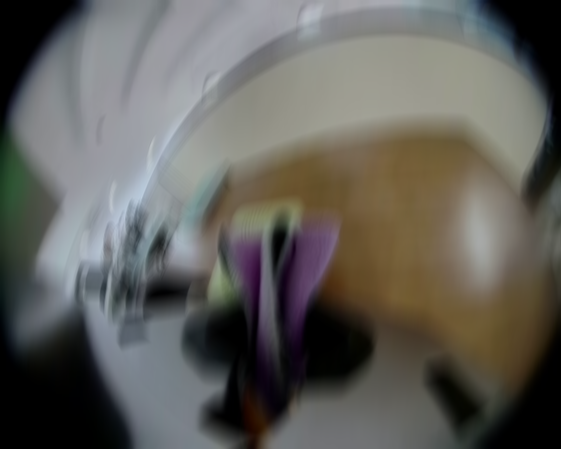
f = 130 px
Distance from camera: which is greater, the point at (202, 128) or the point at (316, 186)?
The point at (202, 128), it's more distant.
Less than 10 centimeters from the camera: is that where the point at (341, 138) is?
No.
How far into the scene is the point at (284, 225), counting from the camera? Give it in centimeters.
The point at (284, 225) sits about 9.4 centimeters away.
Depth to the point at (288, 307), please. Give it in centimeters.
The point at (288, 307) sits about 7.7 centimeters away.
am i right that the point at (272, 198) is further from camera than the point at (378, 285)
Yes.
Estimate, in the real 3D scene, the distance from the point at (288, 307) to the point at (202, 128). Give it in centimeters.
Roughly 54.7 centimeters in a straight line.
